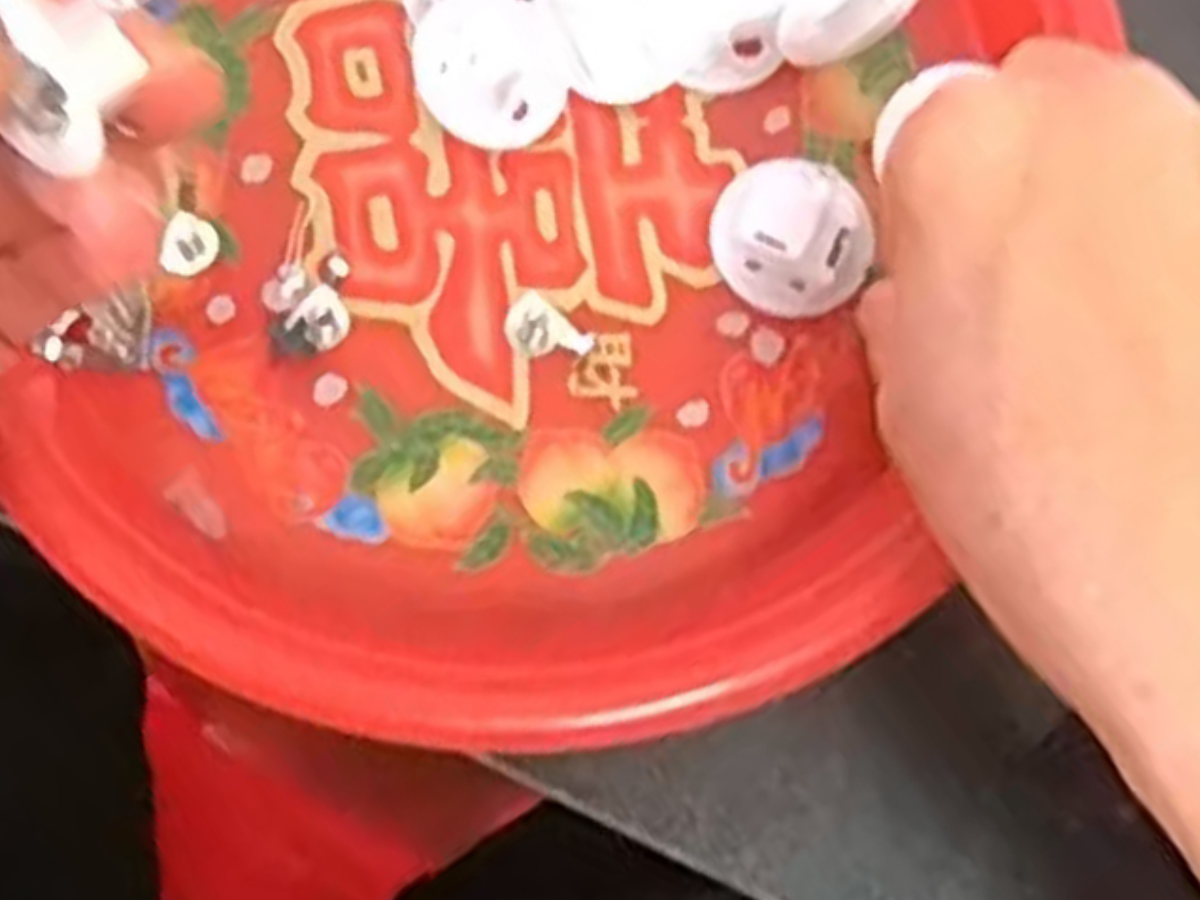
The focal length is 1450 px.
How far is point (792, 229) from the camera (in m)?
0.287
